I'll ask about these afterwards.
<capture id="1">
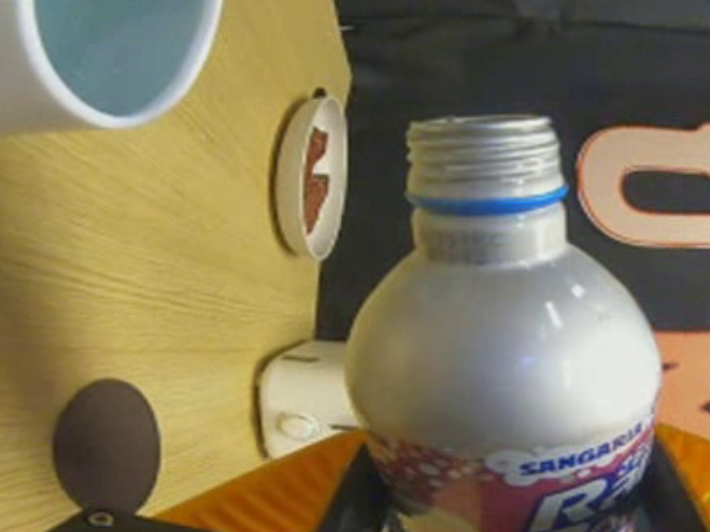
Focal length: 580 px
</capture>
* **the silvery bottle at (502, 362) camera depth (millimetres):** 93
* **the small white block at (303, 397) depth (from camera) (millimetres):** 522
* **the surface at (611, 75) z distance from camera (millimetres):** 895
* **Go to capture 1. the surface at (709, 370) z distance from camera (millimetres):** 790
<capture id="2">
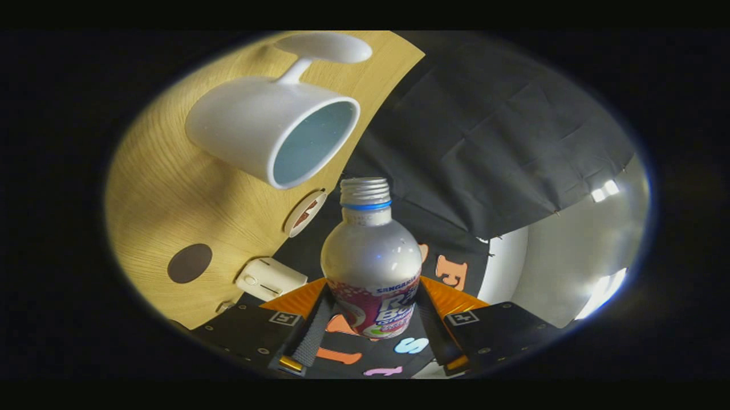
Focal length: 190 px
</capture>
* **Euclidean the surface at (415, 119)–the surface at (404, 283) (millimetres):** 718
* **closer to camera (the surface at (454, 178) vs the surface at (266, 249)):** surface at (266, 249)
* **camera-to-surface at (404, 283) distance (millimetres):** 99
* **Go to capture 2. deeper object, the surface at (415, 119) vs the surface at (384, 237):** surface at (415, 119)
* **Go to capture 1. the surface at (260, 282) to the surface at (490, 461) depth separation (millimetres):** 451
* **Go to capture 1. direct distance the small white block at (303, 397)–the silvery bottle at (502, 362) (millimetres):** 452
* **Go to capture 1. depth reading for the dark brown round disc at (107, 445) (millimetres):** 275
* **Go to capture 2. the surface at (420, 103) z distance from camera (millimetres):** 559
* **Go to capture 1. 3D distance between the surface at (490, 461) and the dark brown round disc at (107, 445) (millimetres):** 248
